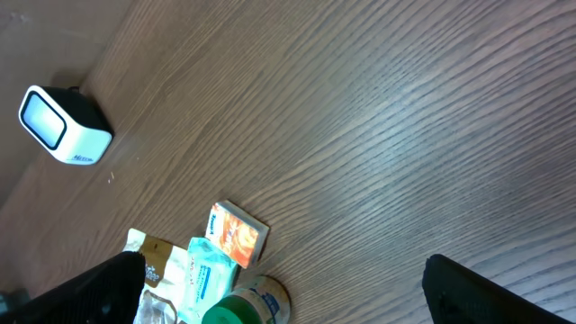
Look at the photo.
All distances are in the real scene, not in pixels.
The Euclidean distance from the point at x=302, y=60 to the point at x=348, y=181 measures 5.7 in.
Relative to the camera, the point at x=302, y=60 sits at a depth of 13.1 in.
Seen from the camera, the point at x=549, y=157 lies at a depth of 9.1 in.
The point at x=466, y=182 sits 10.2 in from the camera.
The point at x=301, y=242 appears at a camera distance of 13.5 in.
The point at x=506, y=130 has a depth from the camera of 9.6 in.
The range from the camera to the point at x=212, y=219 is 14.7 in.
